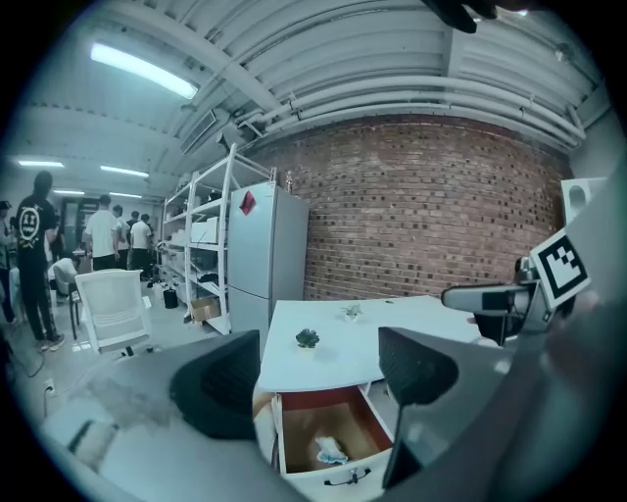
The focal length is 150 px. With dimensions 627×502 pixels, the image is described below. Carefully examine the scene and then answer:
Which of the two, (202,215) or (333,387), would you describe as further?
(202,215)

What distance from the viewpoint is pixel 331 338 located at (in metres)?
0.507

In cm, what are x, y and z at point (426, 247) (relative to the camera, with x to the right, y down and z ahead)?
(88.8, -4.3, 101.7)

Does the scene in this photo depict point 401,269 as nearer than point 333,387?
No

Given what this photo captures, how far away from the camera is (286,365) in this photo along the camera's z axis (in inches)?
14.17

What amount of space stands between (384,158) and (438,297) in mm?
1276

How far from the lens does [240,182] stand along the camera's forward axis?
1.626 m

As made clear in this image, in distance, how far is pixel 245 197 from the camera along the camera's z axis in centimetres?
102.3

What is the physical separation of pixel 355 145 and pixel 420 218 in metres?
0.909

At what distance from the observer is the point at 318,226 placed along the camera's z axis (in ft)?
4.662

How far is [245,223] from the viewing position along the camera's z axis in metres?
1.047

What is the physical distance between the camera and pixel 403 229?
1.096 m

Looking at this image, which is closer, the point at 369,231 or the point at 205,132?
the point at 369,231

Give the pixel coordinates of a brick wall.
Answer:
(431,216)

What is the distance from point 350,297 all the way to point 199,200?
227.5 cm

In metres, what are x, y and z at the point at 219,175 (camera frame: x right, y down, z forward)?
(-1.081, -0.877, 1.400)

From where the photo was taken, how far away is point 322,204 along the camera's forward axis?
4.575 feet

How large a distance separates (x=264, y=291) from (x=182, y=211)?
2.405 metres
